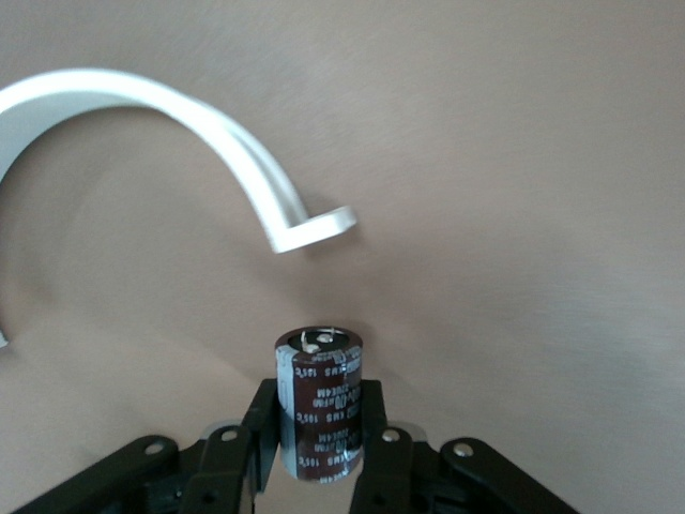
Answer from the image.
The electrolytic capacitor at [320, 407] lies at roughly 0.133 meters from the camera.
The actual distance between the surface at [442, 306] and the electrolytic capacitor at [320, 407] is close to 0.067 meters.
The range from the camera to the surface at [321, 62] is 0.159 meters.
